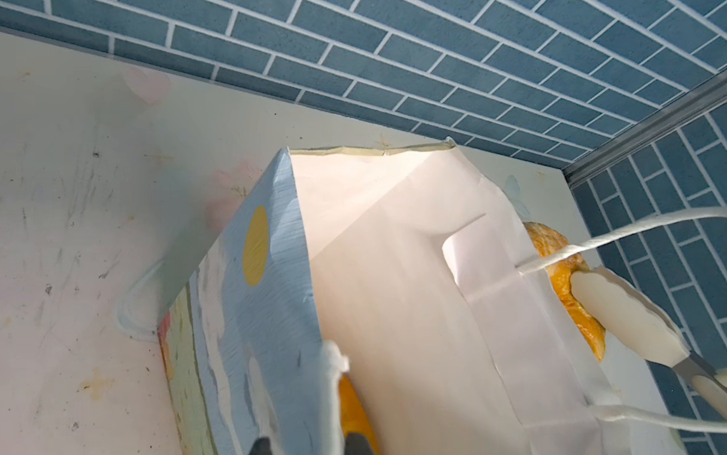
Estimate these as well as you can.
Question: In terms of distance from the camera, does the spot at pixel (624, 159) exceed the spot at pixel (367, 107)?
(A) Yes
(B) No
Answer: A

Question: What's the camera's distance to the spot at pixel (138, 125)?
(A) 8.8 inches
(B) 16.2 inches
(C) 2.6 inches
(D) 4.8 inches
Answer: B

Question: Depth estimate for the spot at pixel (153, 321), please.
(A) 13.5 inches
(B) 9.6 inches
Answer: A

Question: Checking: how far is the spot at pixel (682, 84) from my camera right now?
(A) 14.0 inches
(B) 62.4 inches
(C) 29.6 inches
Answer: C

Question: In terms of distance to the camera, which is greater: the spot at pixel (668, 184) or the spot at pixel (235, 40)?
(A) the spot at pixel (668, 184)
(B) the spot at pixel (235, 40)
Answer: A

